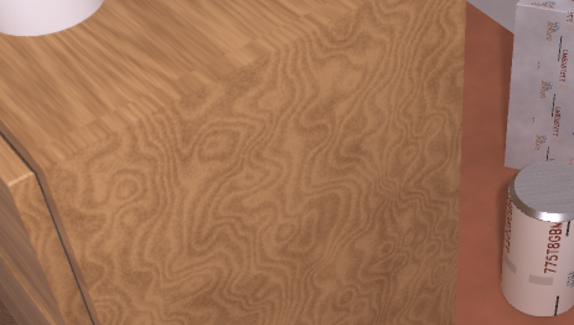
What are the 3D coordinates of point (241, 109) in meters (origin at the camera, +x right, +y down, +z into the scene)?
(-0.021, -0.024, 0.449)

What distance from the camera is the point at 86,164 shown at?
1.348 ft

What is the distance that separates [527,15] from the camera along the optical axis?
0.827 metres

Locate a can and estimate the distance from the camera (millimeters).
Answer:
(547,237), 743 millimeters

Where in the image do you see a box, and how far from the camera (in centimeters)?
[564,76], 85.0 centimeters

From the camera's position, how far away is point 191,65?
441 mm

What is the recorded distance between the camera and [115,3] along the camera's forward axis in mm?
483

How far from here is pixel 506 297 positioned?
82.0cm

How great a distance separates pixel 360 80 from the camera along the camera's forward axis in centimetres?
48.8

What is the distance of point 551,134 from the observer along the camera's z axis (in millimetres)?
898

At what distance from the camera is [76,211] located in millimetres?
421
